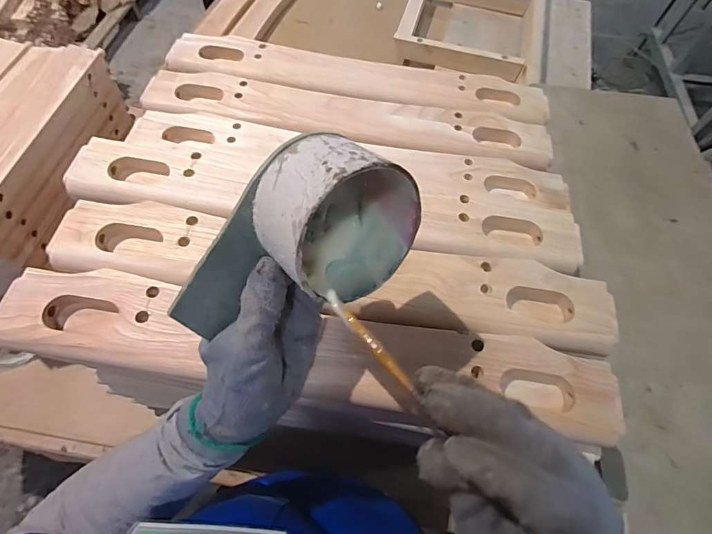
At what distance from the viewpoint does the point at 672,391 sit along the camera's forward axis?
0.487m

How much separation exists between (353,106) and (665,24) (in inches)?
98.49

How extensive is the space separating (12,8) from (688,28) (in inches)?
112.50

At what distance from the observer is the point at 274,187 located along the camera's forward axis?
20.1 cm

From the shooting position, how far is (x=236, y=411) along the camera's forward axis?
0.243 m

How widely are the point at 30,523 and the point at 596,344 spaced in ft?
1.511

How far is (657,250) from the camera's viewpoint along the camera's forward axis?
0.576 metres

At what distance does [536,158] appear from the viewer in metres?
0.473

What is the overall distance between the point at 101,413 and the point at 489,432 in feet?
1.951

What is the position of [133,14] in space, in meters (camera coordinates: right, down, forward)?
(-1.152, -1.309, 2.075)

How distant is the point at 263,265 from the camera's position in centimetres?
22.5

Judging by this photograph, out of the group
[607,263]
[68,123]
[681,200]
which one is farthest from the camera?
[681,200]

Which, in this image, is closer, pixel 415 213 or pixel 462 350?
pixel 415 213

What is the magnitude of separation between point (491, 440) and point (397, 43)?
951 mm

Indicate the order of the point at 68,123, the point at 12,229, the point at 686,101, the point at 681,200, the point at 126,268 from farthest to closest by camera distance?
the point at 686,101 → the point at 681,200 → the point at 68,123 → the point at 12,229 → the point at 126,268

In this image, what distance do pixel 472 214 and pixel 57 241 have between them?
0.380 meters

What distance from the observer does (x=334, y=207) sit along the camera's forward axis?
0.250 m

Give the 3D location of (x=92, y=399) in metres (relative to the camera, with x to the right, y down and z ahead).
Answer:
(-0.369, 0.186, 0.562)

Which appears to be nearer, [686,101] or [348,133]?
[348,133]

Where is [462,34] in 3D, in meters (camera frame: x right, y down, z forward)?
(0.257, -0.558, 0.963)

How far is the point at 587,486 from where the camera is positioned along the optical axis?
148 millimetres

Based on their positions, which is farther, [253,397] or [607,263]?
[607,263]

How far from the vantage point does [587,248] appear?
595 millimetres
